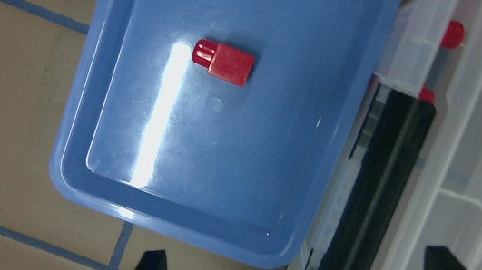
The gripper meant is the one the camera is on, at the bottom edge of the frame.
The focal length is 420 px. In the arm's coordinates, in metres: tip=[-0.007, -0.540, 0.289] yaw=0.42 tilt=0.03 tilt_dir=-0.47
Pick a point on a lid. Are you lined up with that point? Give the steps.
Lid: at (282, 0)
Going straight down, the gripper lands at: (268, 125)
Gap right in the image ~ 0.016 m
Gap up in the image ~ 0.126 m
Image right, in the arm's axes = (cos(yaw), sin(yaw)) = (cos(0.42), sin(0.42)) = (0.913, 0.408)
Image up, in the arm's axes = (-sin(yaw), cos(yaw)) = (-0.408, 0.913)
Move = gap right * image right + gap up * image up = 0.016 * (0.913, 0.408) + 0.126 * (-0.408, 0.913) = (-0.037, 0.122) m
Target = tip + move = (-0.007, -0.540) + (-0.037, 0.122) = (-0.044, -0.418) m
Length of the move = sqrt((-0.037)**2 + 0.122**2) = 0.127 m
Lined up (within 0.02 m)? 0.127 >= 0.02, so no
